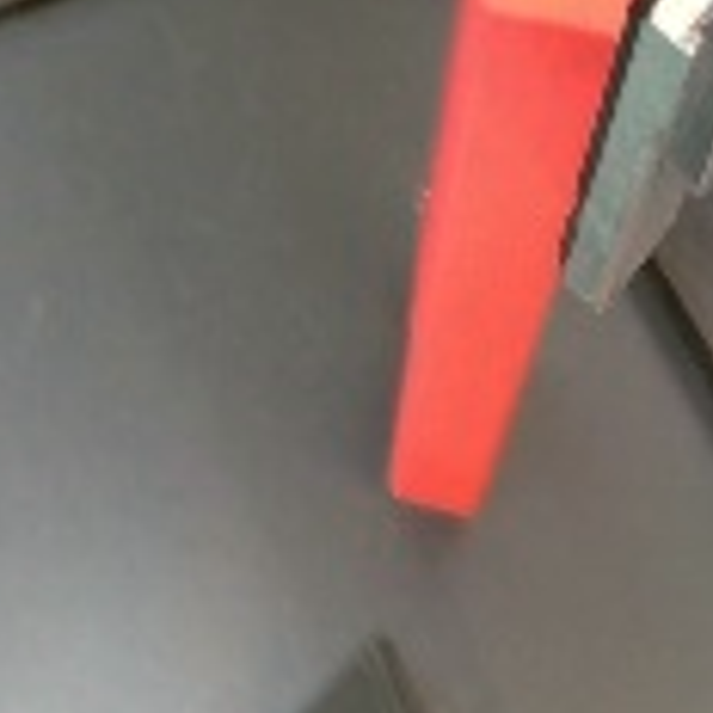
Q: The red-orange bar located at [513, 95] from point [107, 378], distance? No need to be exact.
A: 17 cm.
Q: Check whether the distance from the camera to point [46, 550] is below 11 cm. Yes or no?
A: No.
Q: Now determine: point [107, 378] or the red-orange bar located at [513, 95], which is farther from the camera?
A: Point [107, 378].
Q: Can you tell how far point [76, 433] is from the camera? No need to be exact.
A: 28 cm.
